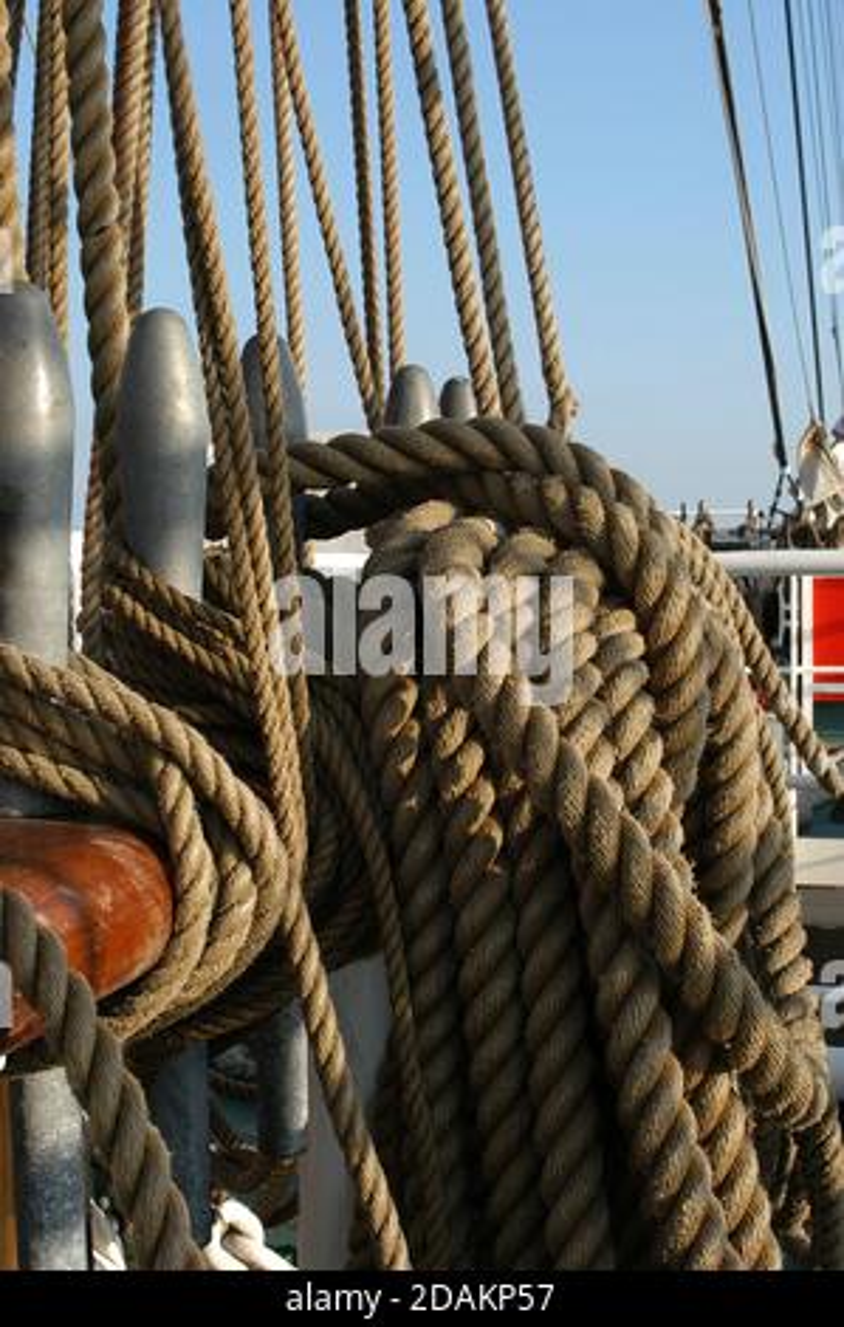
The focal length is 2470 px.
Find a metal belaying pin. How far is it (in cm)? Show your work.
Location: (176, 563)
Edge pixels: (159, 309), (201, 1240)
Apparent span = √((201 - 159)² + (1240 - 309)²) = 932 px
True span ≈ 43.0 cm
Depth = focal length · true span / apparent span = 2470 · 43.0 / 932 = 114.0 cm
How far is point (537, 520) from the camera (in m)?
1.23
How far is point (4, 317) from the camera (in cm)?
98.4
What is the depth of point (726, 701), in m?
1.20
